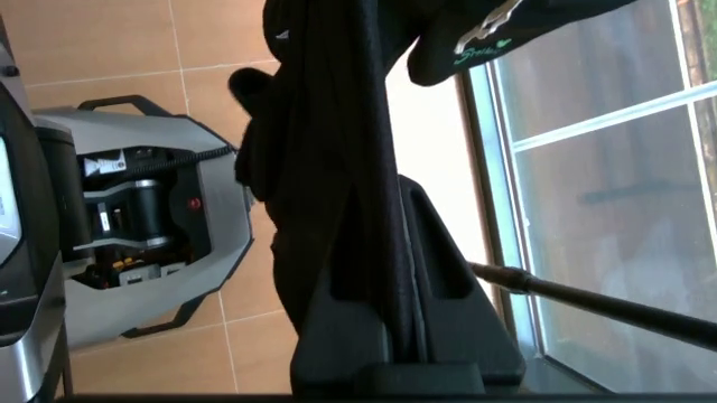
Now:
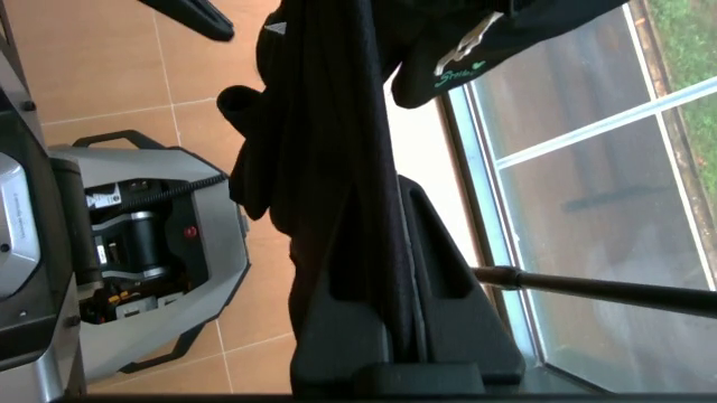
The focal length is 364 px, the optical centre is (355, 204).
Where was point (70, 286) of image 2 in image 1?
[54, 264]
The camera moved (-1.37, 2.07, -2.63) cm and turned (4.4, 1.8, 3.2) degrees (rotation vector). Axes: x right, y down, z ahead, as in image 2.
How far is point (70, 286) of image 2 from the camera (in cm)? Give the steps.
In image 1: (54, 264)
Lens distortion: small
With the camera's turn undone = (54, 264) rotated by (-4.4, -1.8, -3.2) degrees = (33, 313)
Parallax in x = 33 - 70 = -37 px
Pixels from centre = 33 - 355 = -322 px
Depth = (focal length * move right - pixels from centre * move ahead) / parallax = (364 * (-1.37) - (-322) * (-2.63)) / (-37) = (-498.68 - 846.86) / (-37) = -1345.54 / (-37) = 36.4 cm
